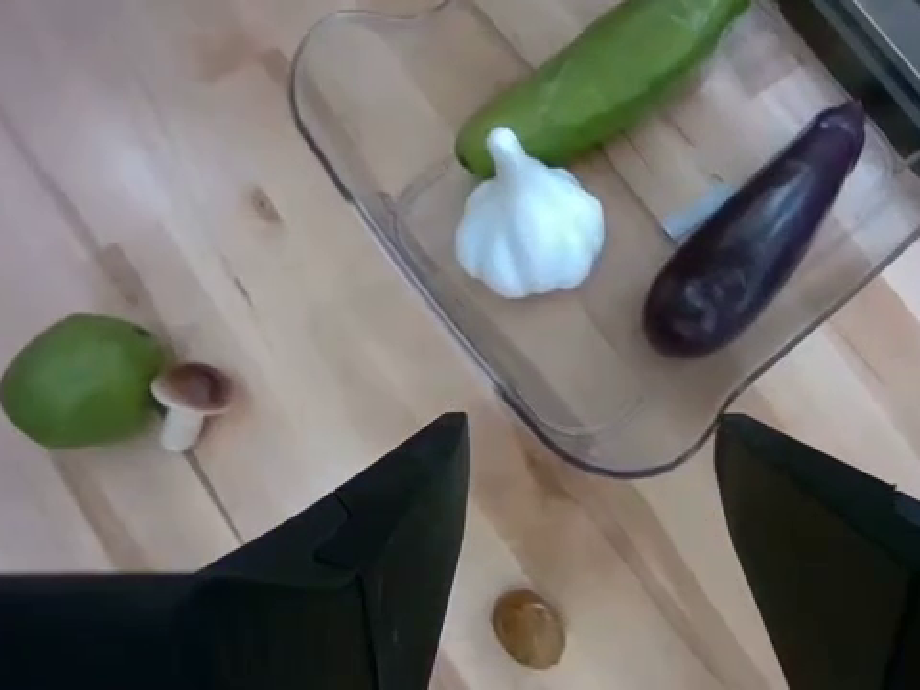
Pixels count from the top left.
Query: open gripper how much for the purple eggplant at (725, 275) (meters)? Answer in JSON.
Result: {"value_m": 0.040}
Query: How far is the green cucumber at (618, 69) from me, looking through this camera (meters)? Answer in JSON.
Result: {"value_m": 0.261}
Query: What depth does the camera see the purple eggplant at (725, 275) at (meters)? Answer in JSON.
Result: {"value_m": 0.252}
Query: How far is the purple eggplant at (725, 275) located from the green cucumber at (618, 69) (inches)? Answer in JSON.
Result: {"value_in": 3.8}
